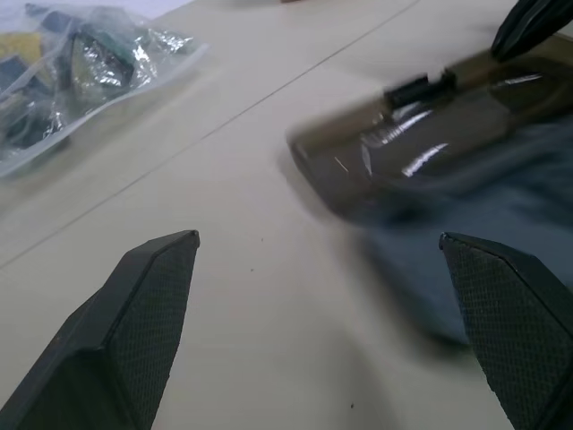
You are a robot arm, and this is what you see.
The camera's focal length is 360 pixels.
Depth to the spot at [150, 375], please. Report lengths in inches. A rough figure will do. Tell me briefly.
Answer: Around 3 inches.
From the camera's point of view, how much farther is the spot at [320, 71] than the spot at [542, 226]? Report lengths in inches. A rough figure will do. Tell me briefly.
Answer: Something like 7 inches.
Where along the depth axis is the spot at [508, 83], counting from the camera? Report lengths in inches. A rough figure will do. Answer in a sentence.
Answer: The depth is 9 inches.
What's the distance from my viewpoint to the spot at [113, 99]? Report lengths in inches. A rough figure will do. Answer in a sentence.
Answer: Its depth is about 12 inches.
